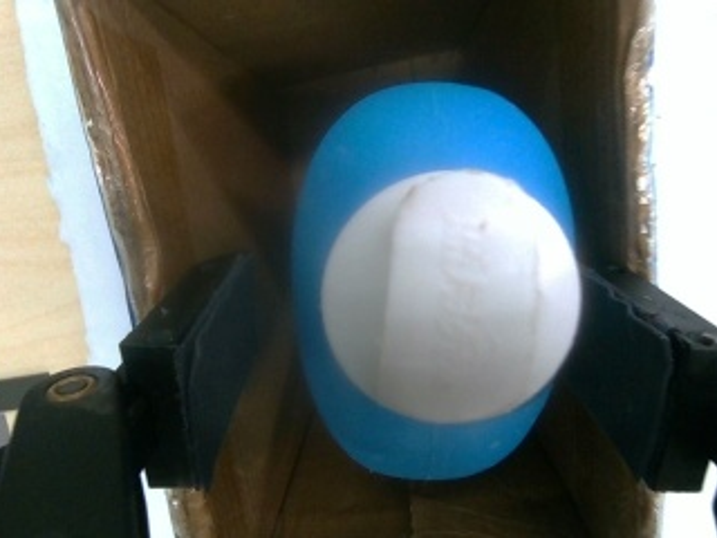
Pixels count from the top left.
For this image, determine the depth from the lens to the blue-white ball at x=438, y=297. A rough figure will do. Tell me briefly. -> Around 67 millimetres.
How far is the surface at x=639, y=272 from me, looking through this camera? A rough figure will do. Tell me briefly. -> Around 84 millimetres.
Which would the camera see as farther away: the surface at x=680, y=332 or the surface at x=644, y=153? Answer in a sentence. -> The more distant is the surface at x=644, y=153.
